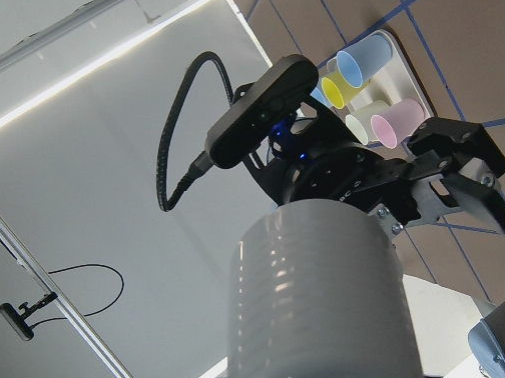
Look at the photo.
**Question:** Any idea how wide the light blue cup at [360, 60] is? [cm] Just the number.
**Answer:** 6.4

**Question:** What's the end-to-end length of the light blue cup at [360, 60]? [cm] Just the number.
**Answer:** 10.5

**Question:** Please tell me the depth of the light blue cup at [360, 60] as seen from the camera. [cm] Just the number.
**Answer:** 85.0

